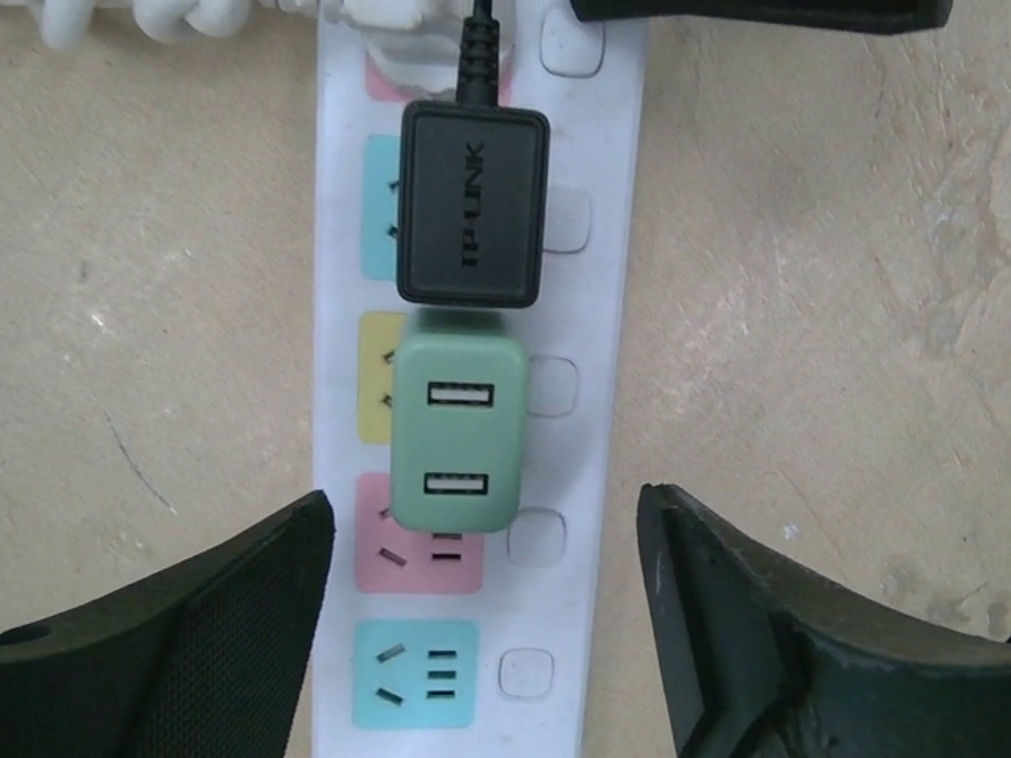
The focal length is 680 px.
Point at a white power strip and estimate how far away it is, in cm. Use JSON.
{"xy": [594, 300], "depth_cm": 17.5}
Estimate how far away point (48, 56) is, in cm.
17.6
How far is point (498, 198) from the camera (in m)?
0.120
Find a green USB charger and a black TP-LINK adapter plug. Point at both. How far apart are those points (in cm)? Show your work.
Green USB charger: pixel (458, 424), depth ≈ 12.9 cm
Black TP-LINK adapter plug: pixel (471, 206), depth ≈ 12.0 cm
Difference across the image ≈ 3.9 cm
Depth difference = 12.9 − 12.0 = 0.9 cm
Straight-line distance = √(difference across the image² + depth difference²) = √(3.9² + 0.9²) = 4.0 cm
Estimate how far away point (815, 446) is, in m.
0.222
